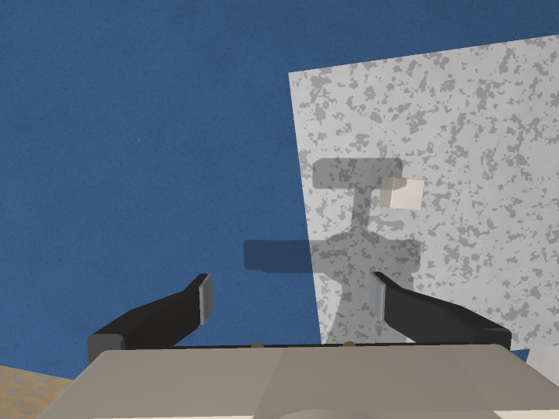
1. What is the direct line distance between the block at x=401, y=193 and the point at x=151, y=142?
A) 42.3 cm B) 26.9 cm C) 66.5 cm
B
2. Find the distance between the point at x=112, y=256 and the point at x=139, y=158.
A) 7.2 cm B) 11.7 cm
B
3. distance camera the block at x=401, y=193
A) 40.1 cm B) 64.4 cm C) 103.5 cm D) 25.0 cm
D
